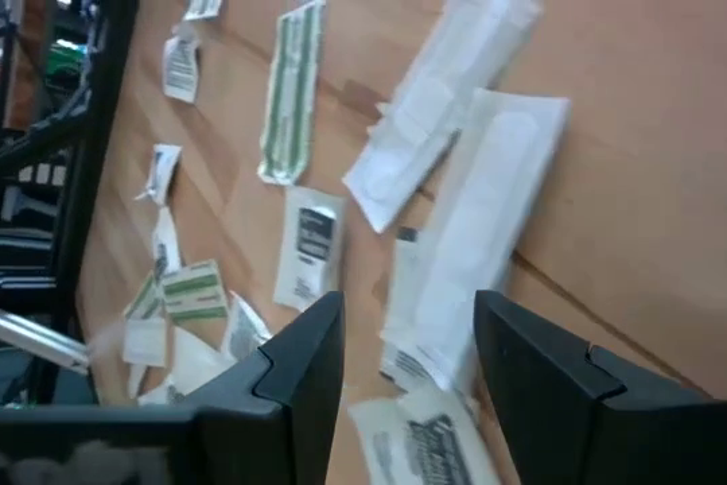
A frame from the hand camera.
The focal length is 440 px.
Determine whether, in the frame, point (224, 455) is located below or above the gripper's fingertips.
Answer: Below.
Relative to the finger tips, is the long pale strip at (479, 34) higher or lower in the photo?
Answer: Higher.
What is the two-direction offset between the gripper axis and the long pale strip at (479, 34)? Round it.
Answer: Right by 0.02 meters, up by 0.07 meters.
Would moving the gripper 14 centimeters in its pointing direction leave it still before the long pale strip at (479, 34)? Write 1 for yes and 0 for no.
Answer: 0
